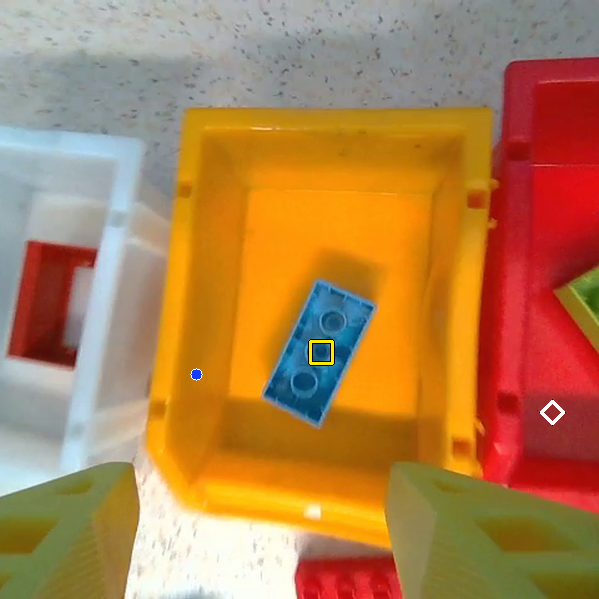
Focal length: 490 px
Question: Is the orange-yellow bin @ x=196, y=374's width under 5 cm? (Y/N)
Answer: N

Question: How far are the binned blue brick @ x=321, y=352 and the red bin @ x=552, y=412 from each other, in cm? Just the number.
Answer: 11.3

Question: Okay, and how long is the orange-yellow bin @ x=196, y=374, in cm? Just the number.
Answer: 18.0

